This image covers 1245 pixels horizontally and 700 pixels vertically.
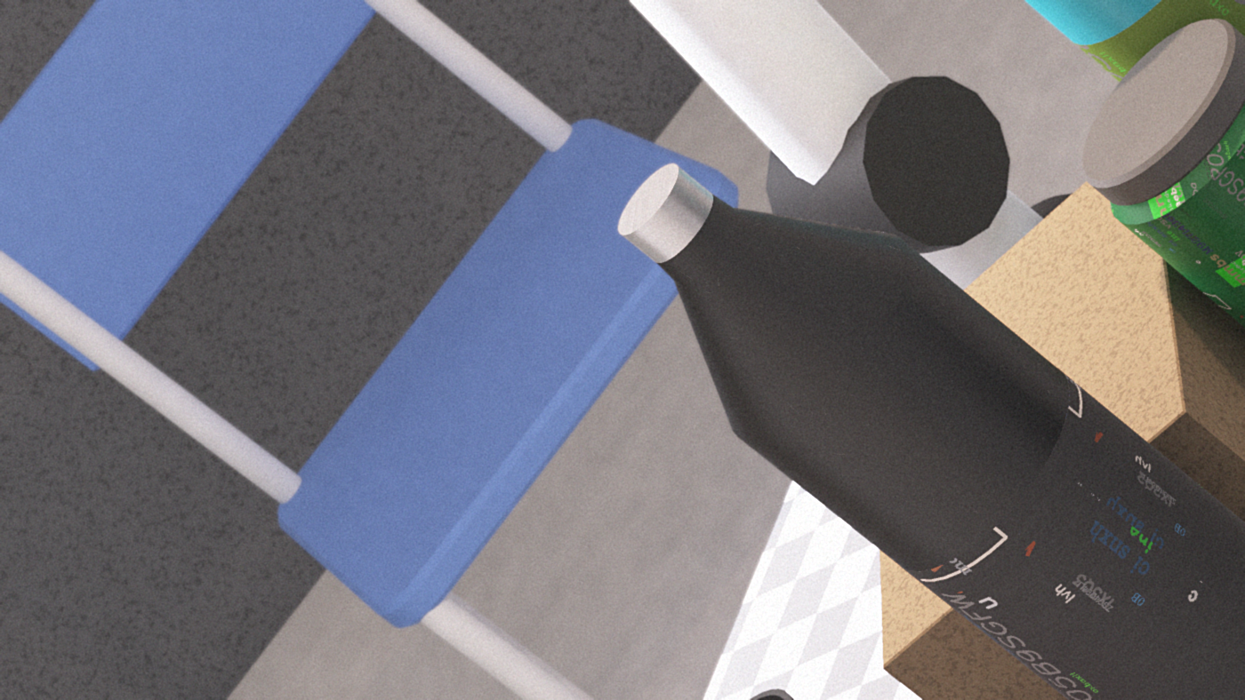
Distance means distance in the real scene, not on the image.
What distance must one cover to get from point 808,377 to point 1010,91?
3.045 meters

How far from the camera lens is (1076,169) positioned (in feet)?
14.258

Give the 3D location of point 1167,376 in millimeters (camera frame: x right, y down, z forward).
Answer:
(198, 10, 1713)

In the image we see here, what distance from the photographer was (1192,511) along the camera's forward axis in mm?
1625

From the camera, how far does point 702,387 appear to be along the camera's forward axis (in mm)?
4736

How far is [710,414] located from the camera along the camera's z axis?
467.3 centimetres

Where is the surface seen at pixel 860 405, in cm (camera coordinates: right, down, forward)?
(7.9, 1.9, 156.9)

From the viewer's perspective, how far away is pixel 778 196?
2009 mm

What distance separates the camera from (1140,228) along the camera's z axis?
1.731 metres

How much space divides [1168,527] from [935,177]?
0.378m

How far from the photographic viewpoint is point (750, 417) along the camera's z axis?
5.208ft

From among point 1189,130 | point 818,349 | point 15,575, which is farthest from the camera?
point 15,575

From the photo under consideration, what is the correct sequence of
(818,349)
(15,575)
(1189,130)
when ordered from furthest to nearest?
(15,575) > (1189,130) > (818,349)

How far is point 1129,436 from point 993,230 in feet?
1.222

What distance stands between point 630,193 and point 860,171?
1.864 m

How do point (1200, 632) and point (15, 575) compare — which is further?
point (15, 575)

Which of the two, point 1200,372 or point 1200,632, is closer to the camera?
point 1200,632

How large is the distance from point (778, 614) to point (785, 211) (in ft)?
0.630

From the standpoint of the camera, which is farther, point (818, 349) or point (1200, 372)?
point (1200, 372)

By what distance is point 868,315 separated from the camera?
1.568m

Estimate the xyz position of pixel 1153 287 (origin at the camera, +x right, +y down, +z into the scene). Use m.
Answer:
(0.200, -0.024, 1.768)

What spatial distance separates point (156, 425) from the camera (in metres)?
5.196

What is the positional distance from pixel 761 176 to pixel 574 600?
1.893ft
